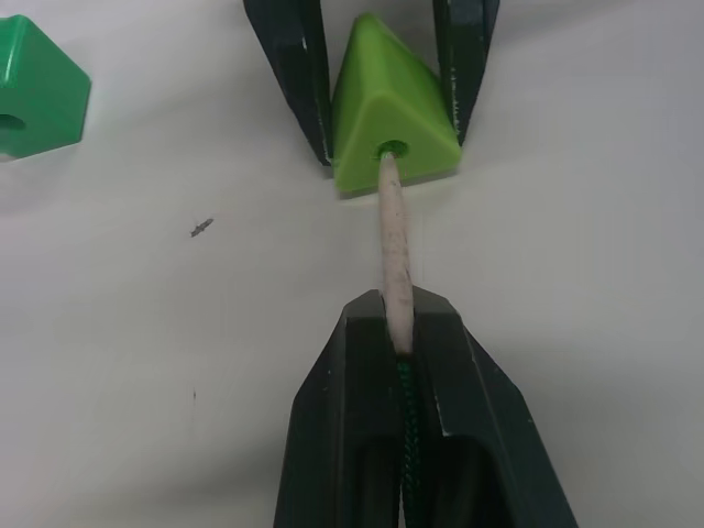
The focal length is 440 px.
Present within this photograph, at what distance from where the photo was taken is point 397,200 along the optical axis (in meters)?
0.101

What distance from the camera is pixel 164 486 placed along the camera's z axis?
101mm

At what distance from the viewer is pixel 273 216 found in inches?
4.78

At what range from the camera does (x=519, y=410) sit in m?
0.064

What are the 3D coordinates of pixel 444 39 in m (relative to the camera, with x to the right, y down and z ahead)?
(0.022, -0.052, 0.100)

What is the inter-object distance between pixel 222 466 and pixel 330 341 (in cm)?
4.7

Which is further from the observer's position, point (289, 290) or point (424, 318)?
point (289, 290)

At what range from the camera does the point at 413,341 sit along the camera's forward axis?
7.6 centimetres

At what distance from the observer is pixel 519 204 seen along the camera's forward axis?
0.106 m

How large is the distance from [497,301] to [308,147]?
0.224 feet

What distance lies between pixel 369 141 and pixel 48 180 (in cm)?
12.1

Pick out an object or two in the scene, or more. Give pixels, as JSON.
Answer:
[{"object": "lace", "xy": [396, 241]}]

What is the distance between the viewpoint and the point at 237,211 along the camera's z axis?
12.5 centimetres

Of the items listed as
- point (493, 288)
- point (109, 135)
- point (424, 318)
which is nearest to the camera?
point (424, 318)

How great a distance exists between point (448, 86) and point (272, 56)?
0.043 meters

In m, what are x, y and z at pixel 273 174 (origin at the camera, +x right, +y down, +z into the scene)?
(-0.023, -0.026, 0.126)

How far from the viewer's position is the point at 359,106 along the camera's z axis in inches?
3.80

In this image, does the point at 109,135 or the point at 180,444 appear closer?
the point at 180,444
